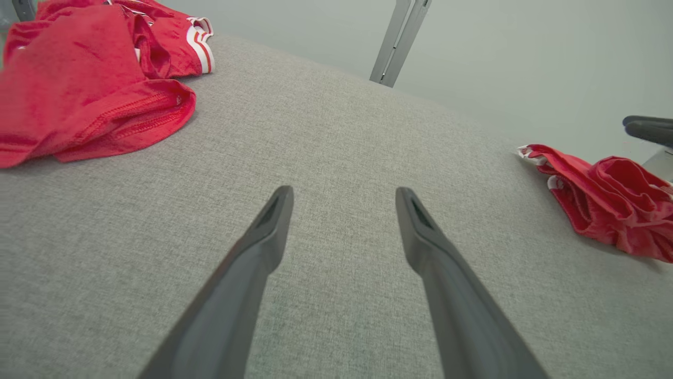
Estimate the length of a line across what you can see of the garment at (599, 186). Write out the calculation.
True size ≈ 8.1 cm
Edges: (589, 237), (606, 158)
Size in pixels = √((606 − 589)² + (237 − 158)²) = 81 px
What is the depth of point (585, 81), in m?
0.689
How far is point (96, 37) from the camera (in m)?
0.183
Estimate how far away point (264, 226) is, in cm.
8.2
